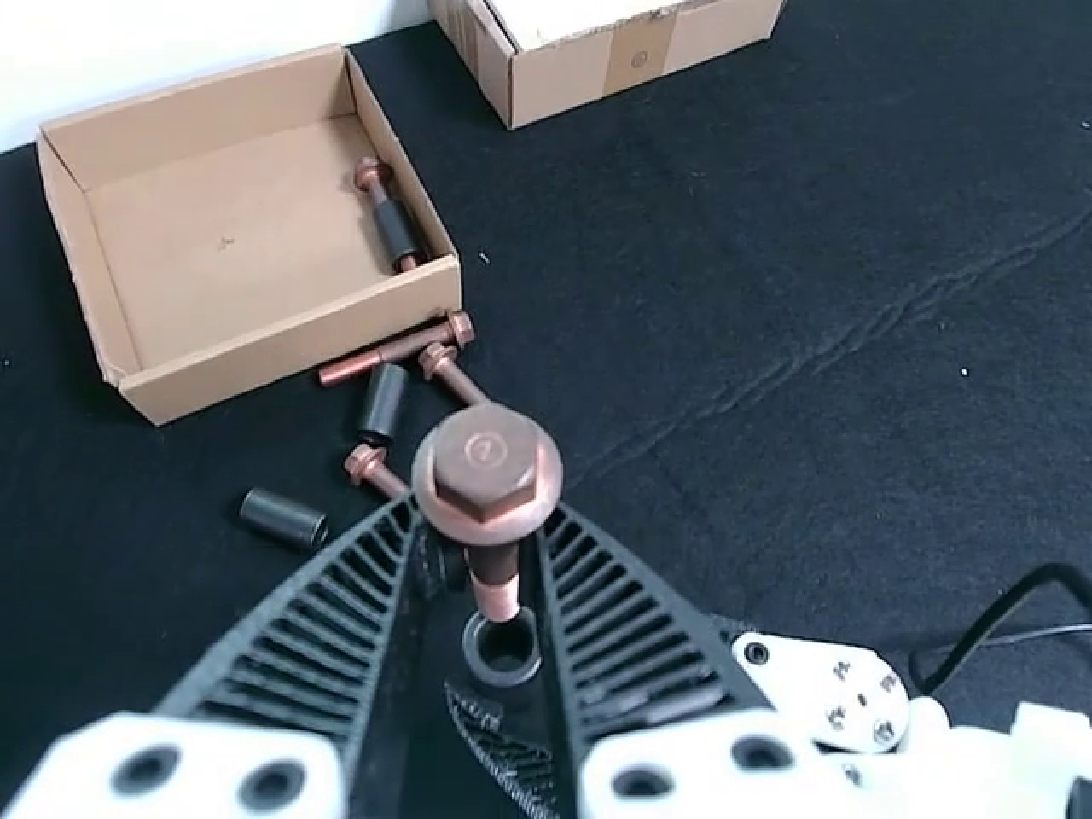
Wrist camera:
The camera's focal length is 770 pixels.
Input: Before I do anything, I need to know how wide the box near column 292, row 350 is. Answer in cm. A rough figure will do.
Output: The box near column 292, row 350: about 16 cm.
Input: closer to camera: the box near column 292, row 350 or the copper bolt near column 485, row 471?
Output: The copper bolt sits closer.
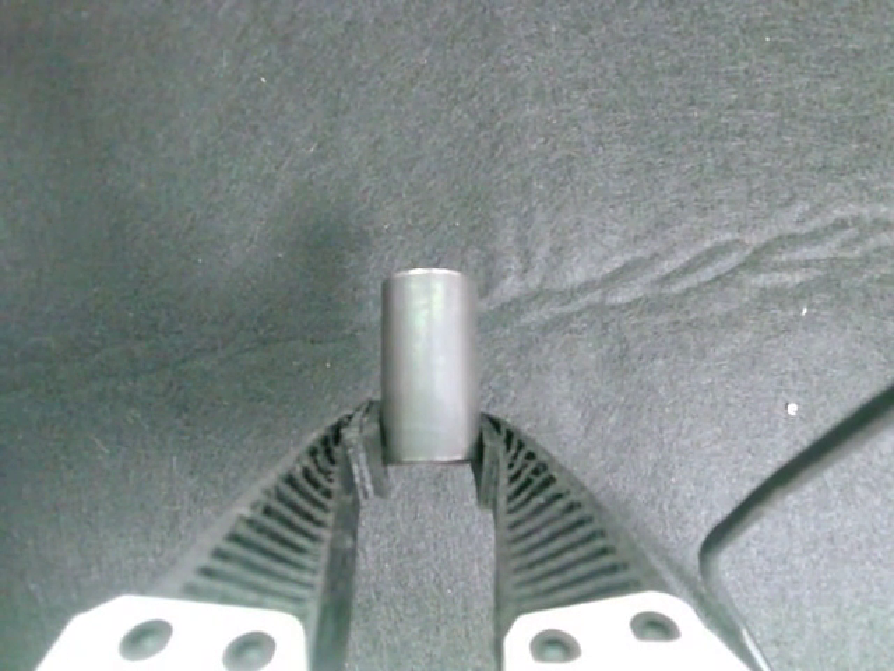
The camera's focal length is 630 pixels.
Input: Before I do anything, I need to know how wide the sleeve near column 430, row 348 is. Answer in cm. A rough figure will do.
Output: The sleeve near column 430, row 348: about 2 cm.
